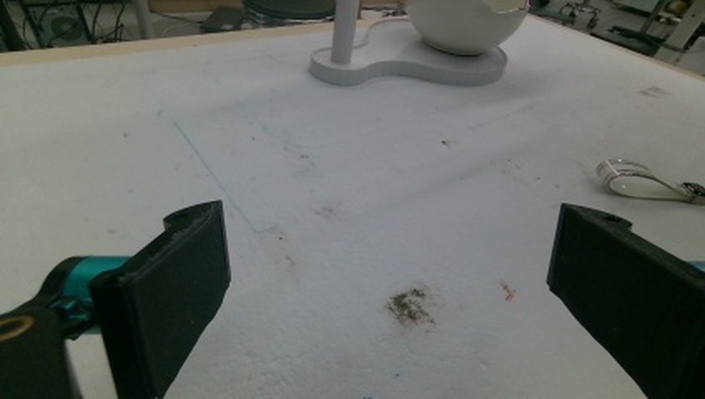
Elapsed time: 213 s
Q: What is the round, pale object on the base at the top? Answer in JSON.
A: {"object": "bowl"}
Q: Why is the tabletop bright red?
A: It isn't; it's white.
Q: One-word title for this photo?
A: Workbench
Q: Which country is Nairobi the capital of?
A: Kenya
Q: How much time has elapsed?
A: 213 seconds
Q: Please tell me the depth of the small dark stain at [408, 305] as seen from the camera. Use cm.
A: 17.5 cm
